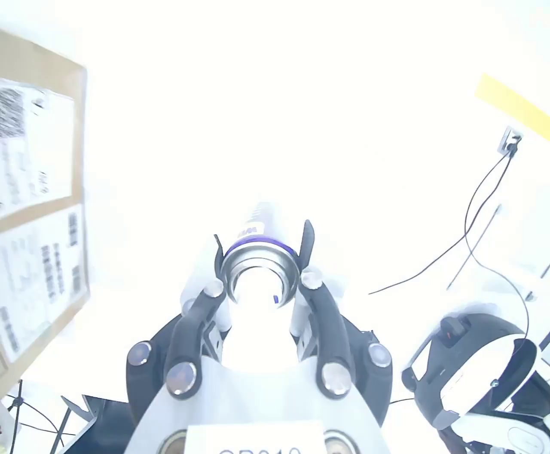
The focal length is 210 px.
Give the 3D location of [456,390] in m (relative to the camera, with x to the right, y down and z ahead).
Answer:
(0.970, 0.797, 0.951)

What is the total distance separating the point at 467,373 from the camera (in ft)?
3.029

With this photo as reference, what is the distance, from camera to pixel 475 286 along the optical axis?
0.993 metres

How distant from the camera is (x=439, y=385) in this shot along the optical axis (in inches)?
38.41

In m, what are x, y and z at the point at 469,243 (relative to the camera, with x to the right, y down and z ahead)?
(0.954, 0.063, 0.905)

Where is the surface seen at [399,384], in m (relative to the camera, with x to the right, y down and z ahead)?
(0.868, 0.979, 1.272)

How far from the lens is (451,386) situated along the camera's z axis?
956 mm

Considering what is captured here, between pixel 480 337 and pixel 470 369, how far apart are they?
0.540 ft

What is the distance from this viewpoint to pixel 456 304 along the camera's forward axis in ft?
3.285

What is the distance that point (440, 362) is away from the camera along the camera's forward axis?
99.9cm

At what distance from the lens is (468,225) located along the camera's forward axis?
2.874 ft

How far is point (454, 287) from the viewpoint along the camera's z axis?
963 millimetres

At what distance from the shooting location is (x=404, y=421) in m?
1.458
